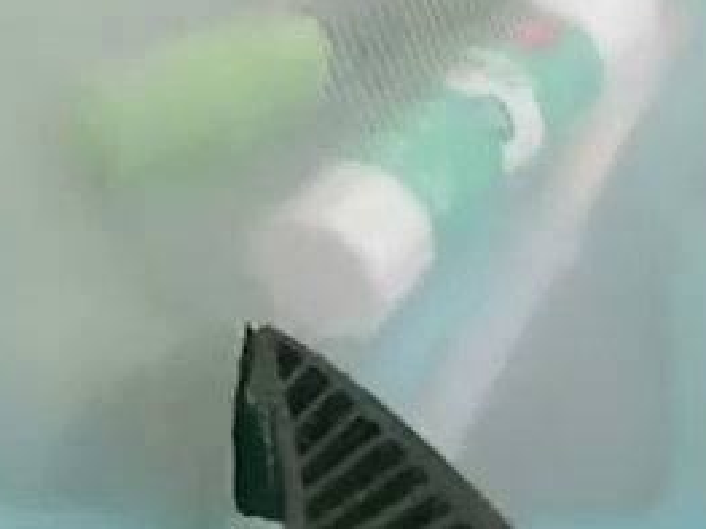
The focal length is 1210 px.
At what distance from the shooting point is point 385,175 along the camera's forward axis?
19.8 centimetres

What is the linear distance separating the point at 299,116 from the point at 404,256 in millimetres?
28

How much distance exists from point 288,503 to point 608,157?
5.23 inches

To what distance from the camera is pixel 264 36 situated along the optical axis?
0.196 meters

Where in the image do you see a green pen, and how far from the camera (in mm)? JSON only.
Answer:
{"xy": [221, 89], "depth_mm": 190}

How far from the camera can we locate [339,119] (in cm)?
20.0

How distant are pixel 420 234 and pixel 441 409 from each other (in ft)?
0.097

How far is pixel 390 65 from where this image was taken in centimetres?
20.7

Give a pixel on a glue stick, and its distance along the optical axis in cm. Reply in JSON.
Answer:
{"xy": [449, 154], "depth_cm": 20.5}

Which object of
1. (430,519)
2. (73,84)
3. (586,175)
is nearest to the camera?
(430,519)

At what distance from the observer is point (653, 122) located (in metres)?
0.232

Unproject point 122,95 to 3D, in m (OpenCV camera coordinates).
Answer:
(-0.035, -0.026, 0.183)

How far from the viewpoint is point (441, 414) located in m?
0.204

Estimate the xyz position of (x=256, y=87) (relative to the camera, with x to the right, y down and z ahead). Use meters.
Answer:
(-0.016, -0.029, 0.193)

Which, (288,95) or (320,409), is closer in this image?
(320,409)

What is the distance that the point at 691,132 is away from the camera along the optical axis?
0.770 feet

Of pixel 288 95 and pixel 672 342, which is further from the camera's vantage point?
pixel 672 342

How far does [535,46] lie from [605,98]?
1.7cm

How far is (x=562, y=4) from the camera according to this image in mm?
227
